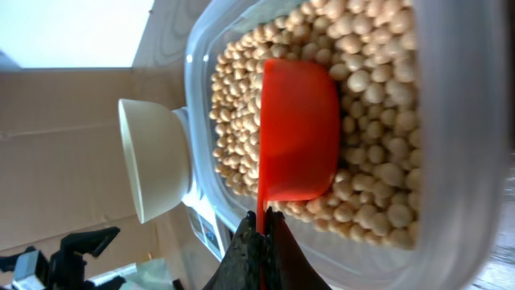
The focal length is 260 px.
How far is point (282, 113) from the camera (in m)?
0.092
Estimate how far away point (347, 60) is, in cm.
9.3
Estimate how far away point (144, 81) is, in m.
0.778
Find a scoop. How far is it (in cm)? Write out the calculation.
Position in the image: (299, 142)
Endpoints: (260, 145), (338, 148)
Span in pixels = √((338 - 260)² + (148 - 145)²) = 78 px
Real span ≈ 2.9 cm
Distance from the camera = focal length × real span / span in pixels = 260 × 2.9 / 78 = 9.7 cm
